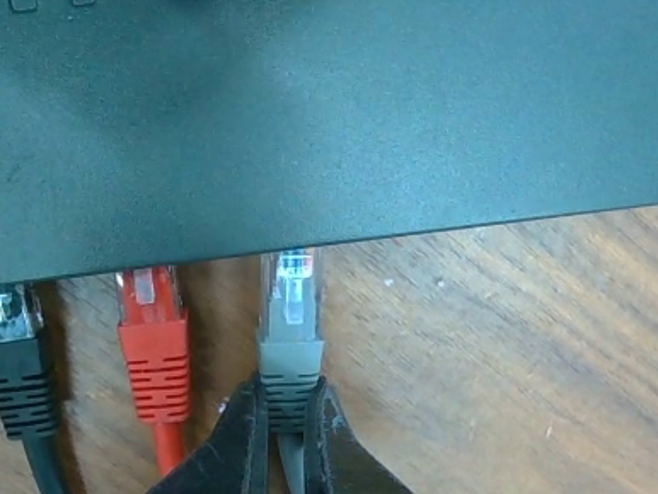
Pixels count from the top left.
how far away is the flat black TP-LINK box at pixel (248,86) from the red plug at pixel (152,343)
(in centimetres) ~5.5 cm
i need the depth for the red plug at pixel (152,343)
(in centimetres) Estimated at 13.4 cm.
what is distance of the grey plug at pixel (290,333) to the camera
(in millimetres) Its depth is about 135 mm.
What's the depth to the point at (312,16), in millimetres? It's 114 mm away.
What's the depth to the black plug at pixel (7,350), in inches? It's roughly 5.1 in from the lens.
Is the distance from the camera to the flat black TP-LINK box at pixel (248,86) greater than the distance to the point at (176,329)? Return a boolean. False
